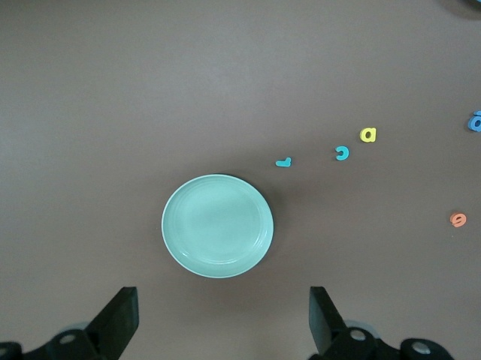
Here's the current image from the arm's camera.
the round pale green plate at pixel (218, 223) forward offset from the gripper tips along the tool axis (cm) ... 37.0
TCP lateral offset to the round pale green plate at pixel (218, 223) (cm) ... left by 3.6
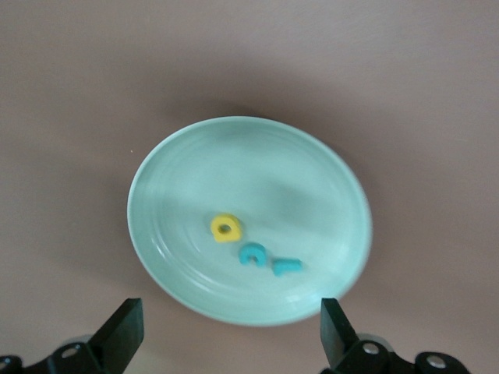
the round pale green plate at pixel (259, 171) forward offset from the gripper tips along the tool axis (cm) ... 8.8
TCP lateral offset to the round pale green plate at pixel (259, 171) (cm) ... right by 1.6
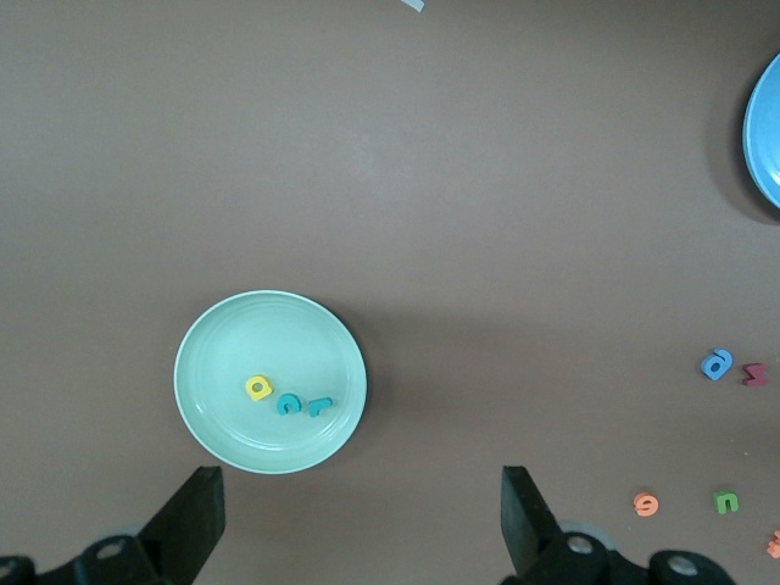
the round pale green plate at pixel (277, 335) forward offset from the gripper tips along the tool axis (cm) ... 33.7
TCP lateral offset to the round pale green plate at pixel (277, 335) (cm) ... left by 11.4
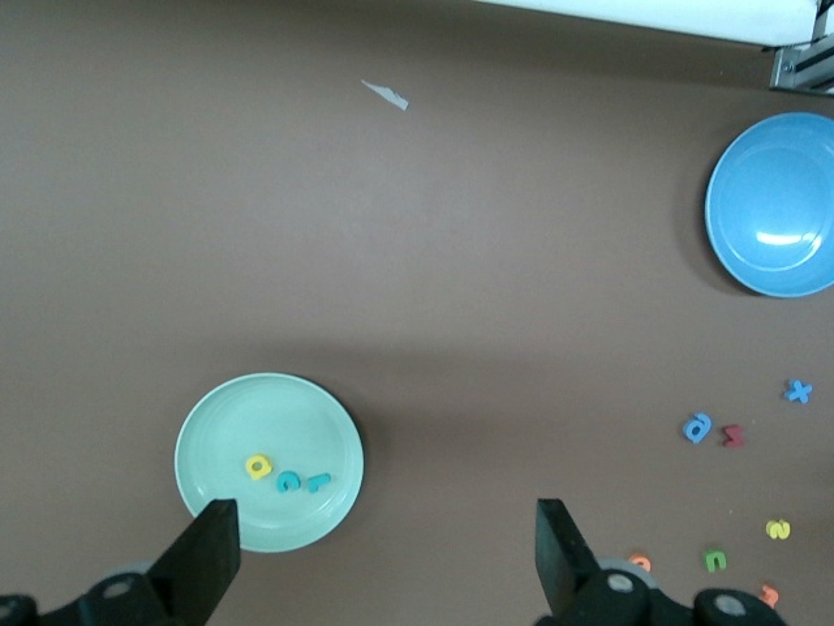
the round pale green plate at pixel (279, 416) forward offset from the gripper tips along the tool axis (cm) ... 38.4
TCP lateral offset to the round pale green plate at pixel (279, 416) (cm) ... left by 14.6
